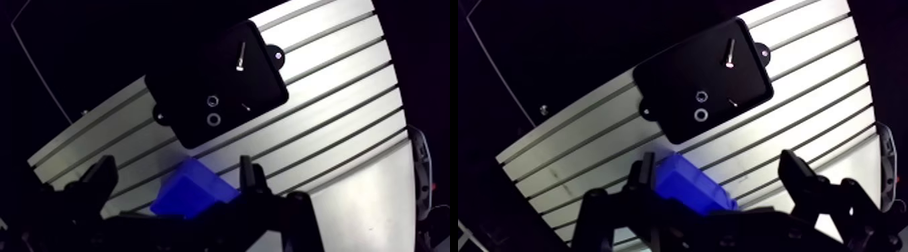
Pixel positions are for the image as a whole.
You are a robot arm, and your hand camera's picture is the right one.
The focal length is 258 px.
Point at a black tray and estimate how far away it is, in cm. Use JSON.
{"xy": [679, 81], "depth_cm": 41.6}
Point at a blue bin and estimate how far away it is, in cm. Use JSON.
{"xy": [689, 184], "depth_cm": 41.0}
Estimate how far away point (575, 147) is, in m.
0.471
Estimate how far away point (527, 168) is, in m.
0.486
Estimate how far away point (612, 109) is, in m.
0.439
